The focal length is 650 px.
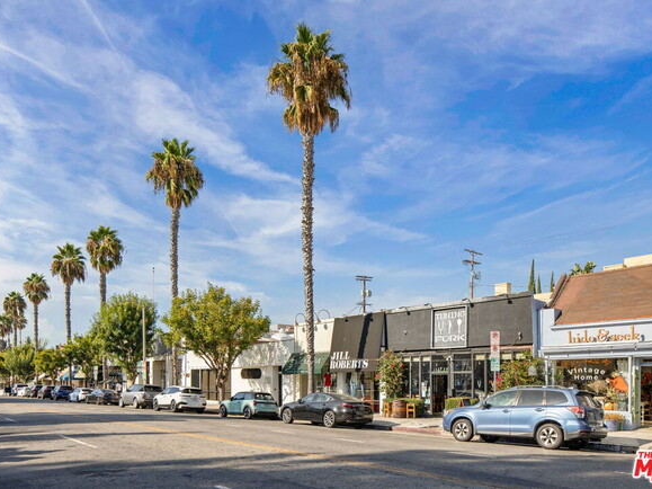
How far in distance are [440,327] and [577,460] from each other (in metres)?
16.0

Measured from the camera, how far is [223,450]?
15.0 meters

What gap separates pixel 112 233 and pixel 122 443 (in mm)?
43074

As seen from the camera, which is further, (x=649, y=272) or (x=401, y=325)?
(x=401, y=325)

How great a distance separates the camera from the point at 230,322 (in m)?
37.7

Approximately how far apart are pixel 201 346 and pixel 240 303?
11.0ft

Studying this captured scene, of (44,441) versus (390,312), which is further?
(390,312)

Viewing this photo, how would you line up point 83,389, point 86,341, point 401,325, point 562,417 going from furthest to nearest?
1. point 86,341
2. point 83,389
3. point 401,325
4. point 562,417

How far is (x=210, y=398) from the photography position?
4651 cm

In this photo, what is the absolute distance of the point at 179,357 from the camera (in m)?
49.5

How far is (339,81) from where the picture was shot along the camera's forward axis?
3152 centimetres

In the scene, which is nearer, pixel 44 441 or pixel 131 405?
pixel 44 441

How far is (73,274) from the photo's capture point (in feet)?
212

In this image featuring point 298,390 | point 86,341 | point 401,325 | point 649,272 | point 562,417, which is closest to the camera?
point 562,417

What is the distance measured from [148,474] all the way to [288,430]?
35.1 ft

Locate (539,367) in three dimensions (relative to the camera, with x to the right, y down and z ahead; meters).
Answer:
(8.24, 4.75, 25.13)

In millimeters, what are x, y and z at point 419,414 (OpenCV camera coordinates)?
(4142, 7514, 28885)

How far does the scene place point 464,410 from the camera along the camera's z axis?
18.9 meters

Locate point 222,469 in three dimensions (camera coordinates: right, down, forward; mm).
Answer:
(-1903, 4125, 11942)

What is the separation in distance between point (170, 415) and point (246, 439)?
14.9 metres

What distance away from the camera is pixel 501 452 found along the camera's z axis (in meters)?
15.5

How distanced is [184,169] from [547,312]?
26463 millimetres

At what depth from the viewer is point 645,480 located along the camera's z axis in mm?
11300
